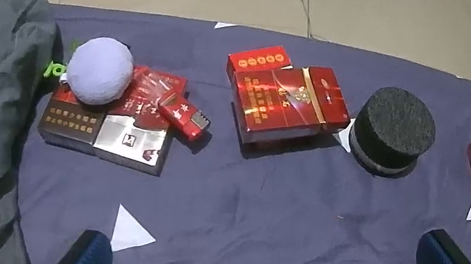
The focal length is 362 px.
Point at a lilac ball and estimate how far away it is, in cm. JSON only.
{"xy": [101, 78], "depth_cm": 25.7}
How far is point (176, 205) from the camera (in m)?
0.273
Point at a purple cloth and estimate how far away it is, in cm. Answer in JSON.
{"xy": [266, 231], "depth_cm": 27.5}
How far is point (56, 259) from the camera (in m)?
0.231
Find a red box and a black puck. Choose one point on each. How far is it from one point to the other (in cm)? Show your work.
Red box: pixel (286, 105), depth ≈ 27.8 cm
Black puck: pixel (392, 131), depth ≈ 27.9 cm
Offset across the image ≈ 8.9 cm
Depth offset = 27.9 - 27.8 = 0.1 cm
Total distance = √(offset across the image² + depth offset²) = √(8.9² + 0.1²) = 8.9 cm
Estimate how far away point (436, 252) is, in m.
0.092
